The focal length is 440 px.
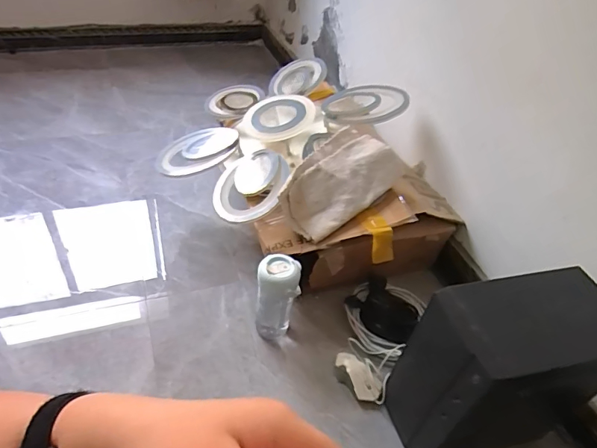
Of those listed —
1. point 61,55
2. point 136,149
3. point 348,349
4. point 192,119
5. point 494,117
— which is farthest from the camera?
point 61,55

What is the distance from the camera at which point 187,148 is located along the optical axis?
1135mm

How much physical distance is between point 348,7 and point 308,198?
32.82 inches

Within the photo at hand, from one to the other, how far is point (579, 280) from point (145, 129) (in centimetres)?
130.9

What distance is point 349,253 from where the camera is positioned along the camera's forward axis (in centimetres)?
100.8

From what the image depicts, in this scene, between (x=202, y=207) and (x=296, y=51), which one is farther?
(x=296, y=51)

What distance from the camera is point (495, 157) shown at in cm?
108.5

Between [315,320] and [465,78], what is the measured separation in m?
0.72

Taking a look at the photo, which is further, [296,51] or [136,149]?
[296,51]

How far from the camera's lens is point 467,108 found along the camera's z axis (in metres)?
1.17

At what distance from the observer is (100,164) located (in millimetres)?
1391

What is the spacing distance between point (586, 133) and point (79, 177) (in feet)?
4.19

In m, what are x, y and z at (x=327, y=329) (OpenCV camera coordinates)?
(0.068, 0.250, 1.051)

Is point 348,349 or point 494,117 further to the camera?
point 494,117

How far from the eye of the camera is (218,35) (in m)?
2.03

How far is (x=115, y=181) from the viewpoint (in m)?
1.29

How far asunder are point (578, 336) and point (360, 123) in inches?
25.46

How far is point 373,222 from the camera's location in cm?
100.1

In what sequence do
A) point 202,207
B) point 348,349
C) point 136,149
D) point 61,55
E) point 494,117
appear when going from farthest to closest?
point 61,55 → point 136,149 → point 202,207 → point 494,117 → point 348,349

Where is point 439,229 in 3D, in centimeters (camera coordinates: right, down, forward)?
(33.8, 1.4, 110.0)

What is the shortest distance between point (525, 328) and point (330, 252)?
1.345 ft

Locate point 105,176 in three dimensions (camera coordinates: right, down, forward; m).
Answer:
(-0.593, -0.146, 1.312)

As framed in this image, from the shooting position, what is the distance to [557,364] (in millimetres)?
649
